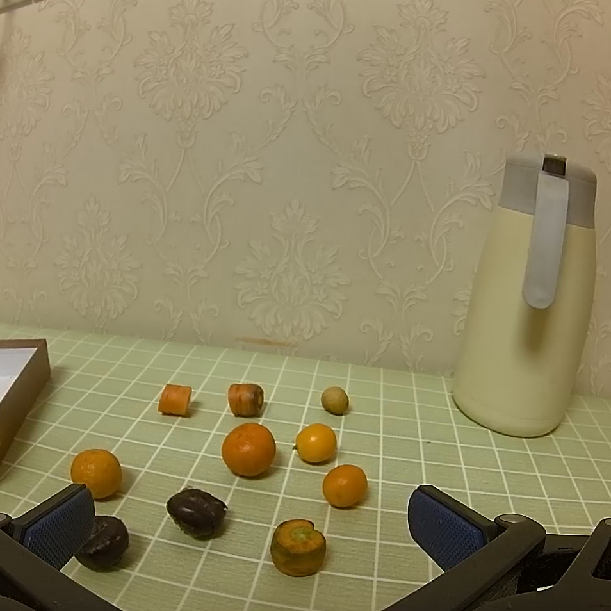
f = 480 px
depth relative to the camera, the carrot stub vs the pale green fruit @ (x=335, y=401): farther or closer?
closer
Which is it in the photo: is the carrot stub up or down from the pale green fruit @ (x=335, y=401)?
down
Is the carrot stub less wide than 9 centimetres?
yes
